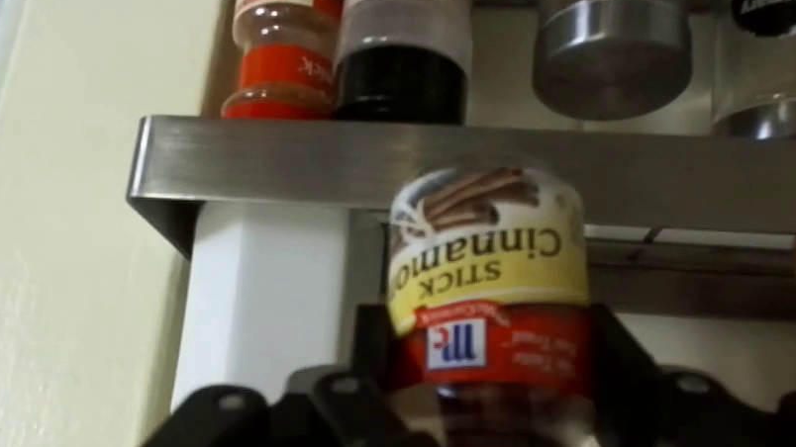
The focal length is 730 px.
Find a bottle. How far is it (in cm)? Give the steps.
Position in the image: (405, 41)
Edge pixels: (343, 12), (470, 20)
Span in pixels = √((470 − 343)² + (20 − 12)²) = 127 px
Physical span ≈ 4.0 cm
Depth = focal length × physical span ÷ span in pixels = 730 × 4.0 ÷ 127 = 23.0 cm
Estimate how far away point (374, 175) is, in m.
0.189
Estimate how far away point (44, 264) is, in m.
0.258
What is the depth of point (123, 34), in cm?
28.4
